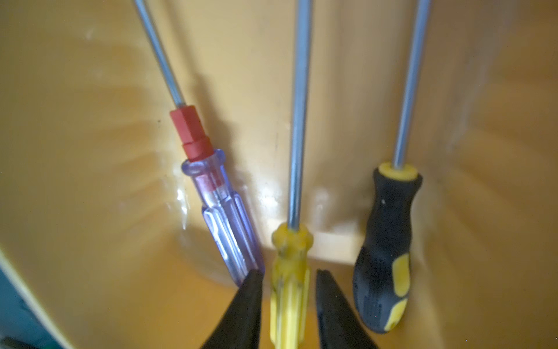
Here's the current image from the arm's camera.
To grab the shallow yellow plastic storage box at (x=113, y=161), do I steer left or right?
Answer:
left
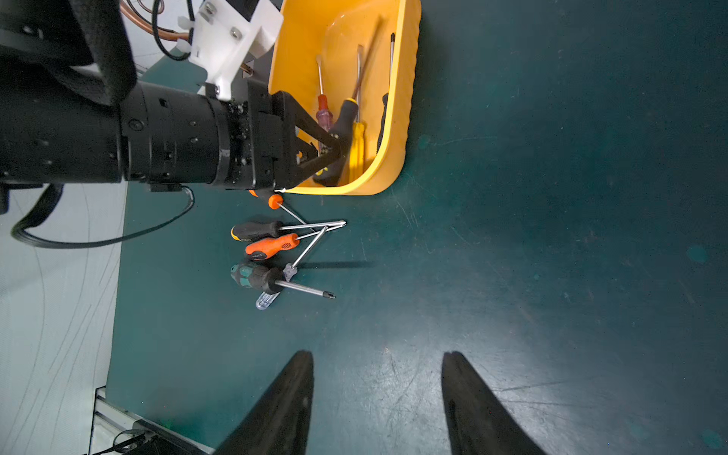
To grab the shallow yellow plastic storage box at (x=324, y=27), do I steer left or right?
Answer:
left
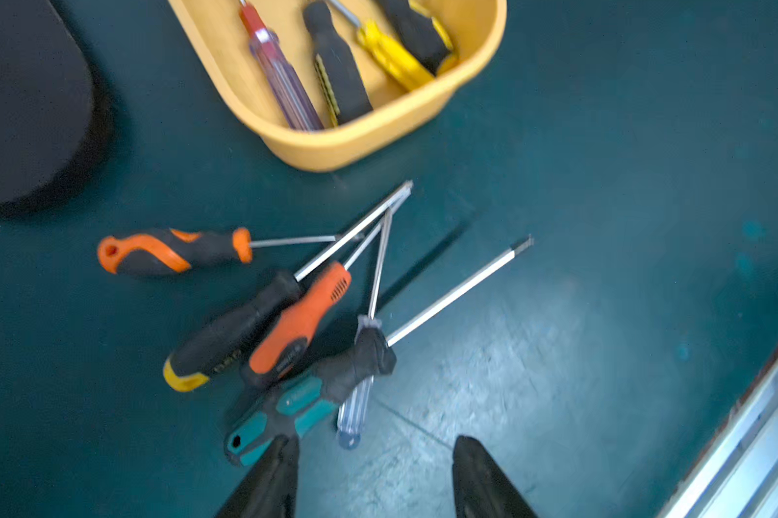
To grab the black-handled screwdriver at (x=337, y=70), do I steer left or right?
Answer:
left
